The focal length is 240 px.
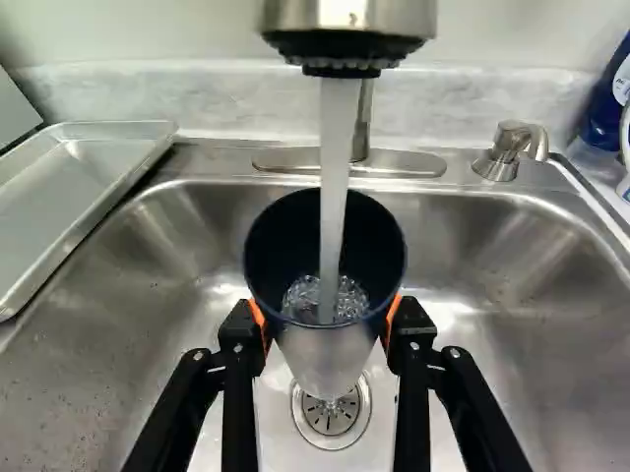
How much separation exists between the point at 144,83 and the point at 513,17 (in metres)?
0.49

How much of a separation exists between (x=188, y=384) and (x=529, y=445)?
393 millimetres

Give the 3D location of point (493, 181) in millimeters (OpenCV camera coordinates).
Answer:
(216, -82, 293)

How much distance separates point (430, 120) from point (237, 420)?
1.310 feet

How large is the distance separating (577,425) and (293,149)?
0.46m

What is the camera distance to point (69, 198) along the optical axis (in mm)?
278

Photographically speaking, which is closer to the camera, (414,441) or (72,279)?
(414,441)

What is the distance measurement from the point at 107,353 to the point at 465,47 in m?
0.57

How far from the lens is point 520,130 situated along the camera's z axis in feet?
0.82

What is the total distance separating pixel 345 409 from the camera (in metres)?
0.32

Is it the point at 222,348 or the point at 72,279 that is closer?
the point at 222,348

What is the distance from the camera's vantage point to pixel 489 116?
0.33 meters

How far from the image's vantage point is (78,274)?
0.22 m

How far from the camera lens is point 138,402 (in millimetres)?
296

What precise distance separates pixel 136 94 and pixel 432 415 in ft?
2.05

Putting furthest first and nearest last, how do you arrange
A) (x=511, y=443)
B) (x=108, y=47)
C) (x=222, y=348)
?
1. (x=108, y=47)
2. (x=222, y=348)
3. (x=511, y=443)

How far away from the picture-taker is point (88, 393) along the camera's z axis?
0.24 metres

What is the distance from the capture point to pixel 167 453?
0.269ft

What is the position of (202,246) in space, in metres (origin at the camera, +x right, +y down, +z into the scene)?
(-0.190, 0.001, 0.366)

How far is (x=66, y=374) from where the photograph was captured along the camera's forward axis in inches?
8.61

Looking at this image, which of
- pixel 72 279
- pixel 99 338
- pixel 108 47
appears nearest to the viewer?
pixel 72 279

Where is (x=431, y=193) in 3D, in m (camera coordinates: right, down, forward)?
(0.134, -0.065, 0.289)

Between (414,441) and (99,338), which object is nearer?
(414,441)
